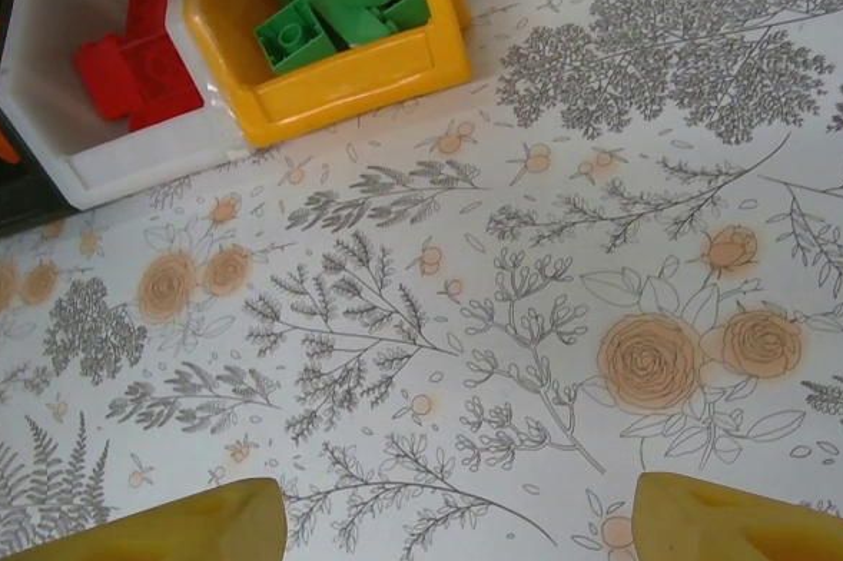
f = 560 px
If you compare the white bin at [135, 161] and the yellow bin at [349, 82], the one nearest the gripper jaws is the yellow bin.
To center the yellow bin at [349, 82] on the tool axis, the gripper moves 48 mm to the left and 49 mm up.
